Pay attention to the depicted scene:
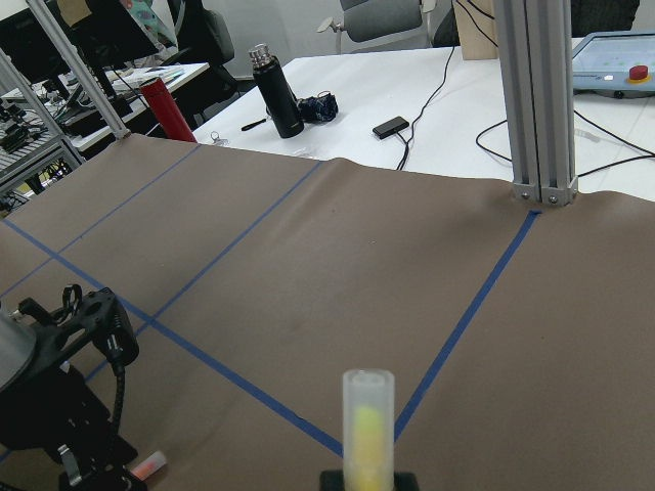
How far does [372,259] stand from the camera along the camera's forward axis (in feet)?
1.990

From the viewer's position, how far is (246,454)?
45.8 cm

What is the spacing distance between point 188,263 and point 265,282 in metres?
0.172

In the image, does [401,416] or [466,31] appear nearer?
[401,416]

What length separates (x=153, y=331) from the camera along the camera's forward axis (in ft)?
2.131

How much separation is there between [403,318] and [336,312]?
0.084 m

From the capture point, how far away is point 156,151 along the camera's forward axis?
3.880 ft

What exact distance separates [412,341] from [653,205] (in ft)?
0.994

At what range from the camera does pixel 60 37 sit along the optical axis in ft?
3.659

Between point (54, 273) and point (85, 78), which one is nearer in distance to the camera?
point (54, 273)

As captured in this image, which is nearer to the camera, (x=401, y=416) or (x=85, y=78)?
(x=401, y=416)

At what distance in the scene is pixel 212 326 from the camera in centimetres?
61.7

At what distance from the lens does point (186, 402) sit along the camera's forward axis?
53.4 cm

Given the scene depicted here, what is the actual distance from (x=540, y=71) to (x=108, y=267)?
72.6 centimetres

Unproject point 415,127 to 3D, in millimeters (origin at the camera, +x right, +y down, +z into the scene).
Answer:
(193, -258, 1045)

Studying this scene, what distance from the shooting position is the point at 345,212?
70.4cm

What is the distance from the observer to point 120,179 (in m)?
1.122

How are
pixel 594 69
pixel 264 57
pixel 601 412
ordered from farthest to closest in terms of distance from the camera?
pixel 264 57 > pixel 594 69 > pixel 601 412

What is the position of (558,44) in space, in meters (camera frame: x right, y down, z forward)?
(0.217, -0.188, 0.443)

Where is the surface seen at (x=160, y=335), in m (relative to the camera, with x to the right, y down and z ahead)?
(-0.227, 0.124, 0.641)

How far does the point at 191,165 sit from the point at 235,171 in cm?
15.8

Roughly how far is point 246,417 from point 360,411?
0.380 m

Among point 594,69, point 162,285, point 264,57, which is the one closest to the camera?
point 162,285
